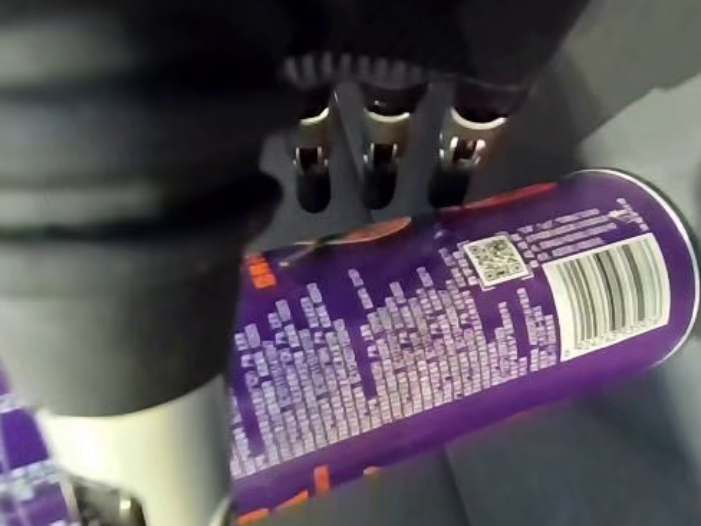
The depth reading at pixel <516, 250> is 4.3 inches.
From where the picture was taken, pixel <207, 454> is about 2.6 inches away.
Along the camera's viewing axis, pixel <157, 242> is 1.8 inches out.
